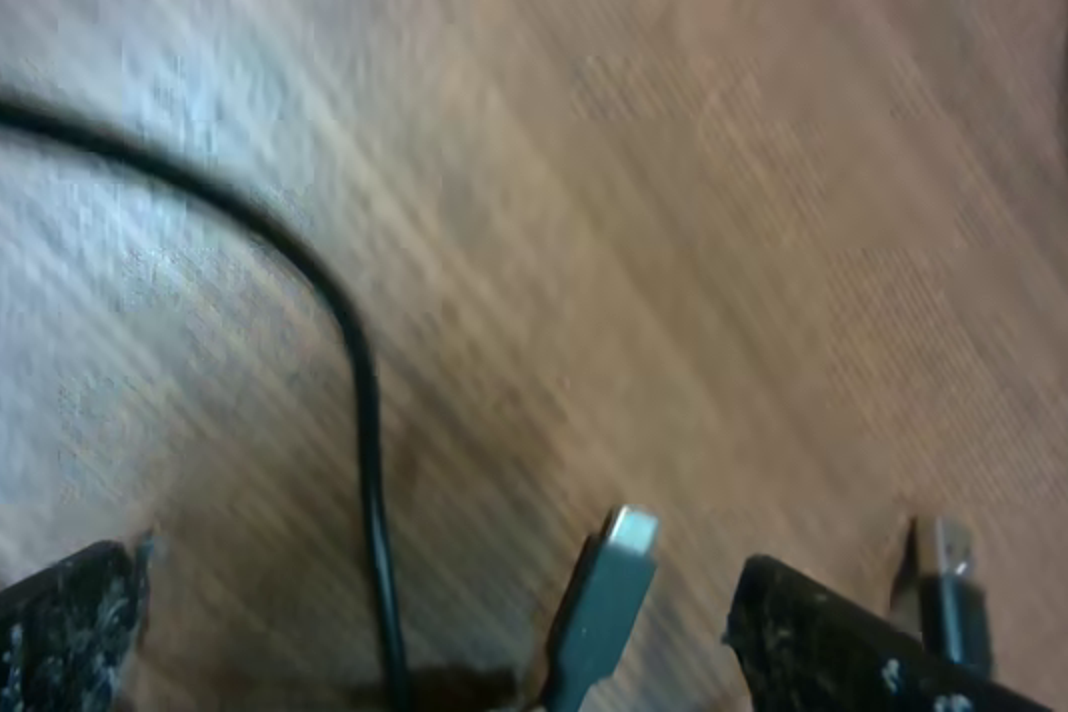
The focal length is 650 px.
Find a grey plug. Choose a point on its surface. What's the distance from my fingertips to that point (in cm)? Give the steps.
Where the fingertips would meet: at (437, 583), depth ≈ 9.5 cm
Grey plug: at (615, 573), depth ≈ 12.1 cm
Forward = object depth - fingertip depth = 12.1 - 9.5 = 2.6 cm
Right of the fingertips ≈ 3.3 cm
Down from the fingertips ≈ 0.7 cm
Distance = √(forward² + right² + down²) = √(2.6² + 3.3² + 0.7²) = 4.3 cm
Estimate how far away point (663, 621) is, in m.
0.129
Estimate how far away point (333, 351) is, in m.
0.112
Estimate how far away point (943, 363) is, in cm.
14.6
